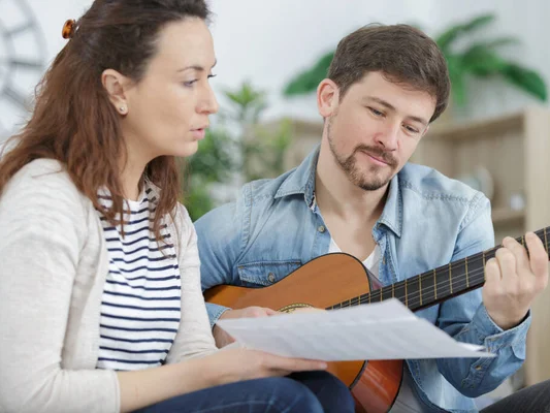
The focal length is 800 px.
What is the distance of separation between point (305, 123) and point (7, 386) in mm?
3294

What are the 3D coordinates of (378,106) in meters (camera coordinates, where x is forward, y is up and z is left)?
(1.86, 0.23, -0.24)

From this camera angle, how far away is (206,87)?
1.37m

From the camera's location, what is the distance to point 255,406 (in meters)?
1.11

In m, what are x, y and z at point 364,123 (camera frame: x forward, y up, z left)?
(1.87, 0.19, -0.21)

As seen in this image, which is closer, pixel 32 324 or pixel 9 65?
pixel 32 324

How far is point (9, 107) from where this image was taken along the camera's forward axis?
360cm

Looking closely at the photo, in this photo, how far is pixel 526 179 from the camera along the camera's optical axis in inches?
151

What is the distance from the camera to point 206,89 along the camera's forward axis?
1.36 m

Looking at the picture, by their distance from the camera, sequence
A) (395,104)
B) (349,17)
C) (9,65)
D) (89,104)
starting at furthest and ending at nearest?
(349,17) → (9,65) → (395,104) → (89,104)

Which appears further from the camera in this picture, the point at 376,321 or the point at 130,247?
the point at 130,247

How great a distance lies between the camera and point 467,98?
4.52 meters

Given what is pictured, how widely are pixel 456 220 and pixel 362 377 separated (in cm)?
49

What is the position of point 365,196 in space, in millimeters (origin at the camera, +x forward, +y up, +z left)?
(1944, 24, -220)

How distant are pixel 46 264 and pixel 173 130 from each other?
33 centimetres

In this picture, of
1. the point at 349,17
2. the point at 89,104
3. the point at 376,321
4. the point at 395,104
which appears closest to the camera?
the point at 376,321

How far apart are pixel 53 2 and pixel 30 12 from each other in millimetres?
120

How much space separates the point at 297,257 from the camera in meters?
1.92

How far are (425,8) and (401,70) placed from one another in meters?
3.24

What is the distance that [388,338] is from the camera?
3.56 ft

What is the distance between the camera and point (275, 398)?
1.11 metres

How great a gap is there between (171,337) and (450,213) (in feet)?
2.52

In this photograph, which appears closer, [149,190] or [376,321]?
[376,321]
